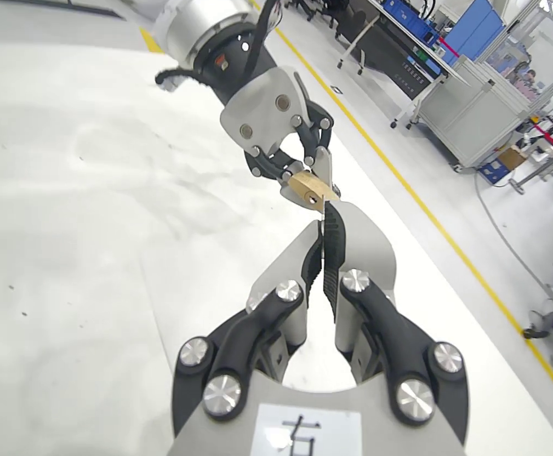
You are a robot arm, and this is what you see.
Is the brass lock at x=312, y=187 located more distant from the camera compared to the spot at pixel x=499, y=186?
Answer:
no
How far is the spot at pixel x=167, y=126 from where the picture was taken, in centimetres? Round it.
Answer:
~39 centimetres
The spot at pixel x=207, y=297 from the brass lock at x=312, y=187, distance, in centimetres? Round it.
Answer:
~16 centimetres
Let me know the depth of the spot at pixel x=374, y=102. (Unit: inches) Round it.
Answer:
~113 inches
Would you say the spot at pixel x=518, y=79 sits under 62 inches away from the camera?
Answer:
no
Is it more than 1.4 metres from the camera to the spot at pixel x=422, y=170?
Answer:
yes
